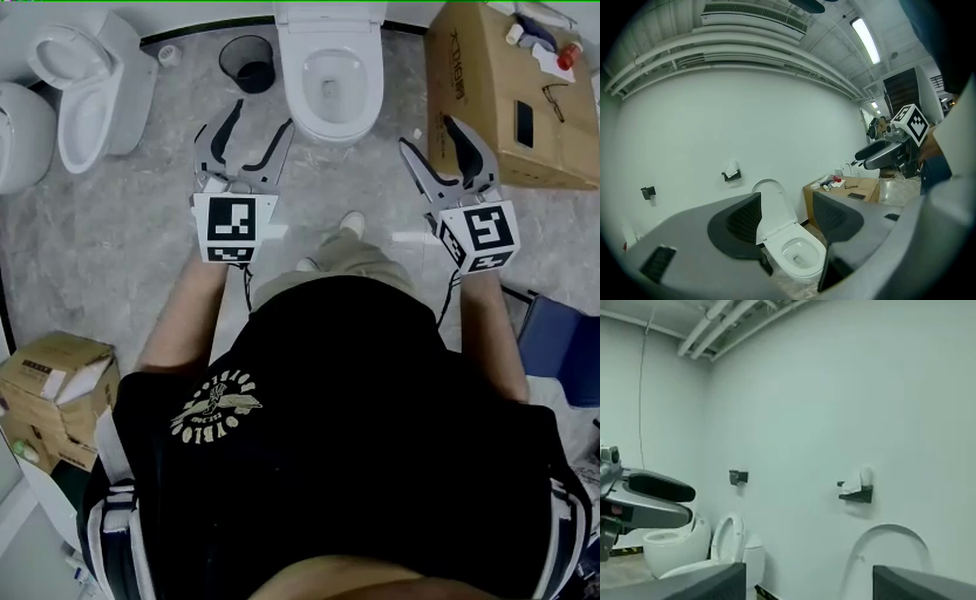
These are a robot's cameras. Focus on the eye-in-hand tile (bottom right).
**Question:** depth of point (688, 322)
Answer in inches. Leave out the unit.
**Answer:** 86.1

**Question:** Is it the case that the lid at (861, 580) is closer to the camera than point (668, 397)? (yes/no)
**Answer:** yes

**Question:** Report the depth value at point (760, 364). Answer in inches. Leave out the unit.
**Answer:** 72.7

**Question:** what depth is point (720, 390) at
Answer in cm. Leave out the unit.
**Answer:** 238.4

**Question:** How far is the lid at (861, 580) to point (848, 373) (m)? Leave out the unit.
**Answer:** 1.143

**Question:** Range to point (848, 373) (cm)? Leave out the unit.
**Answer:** 116.2

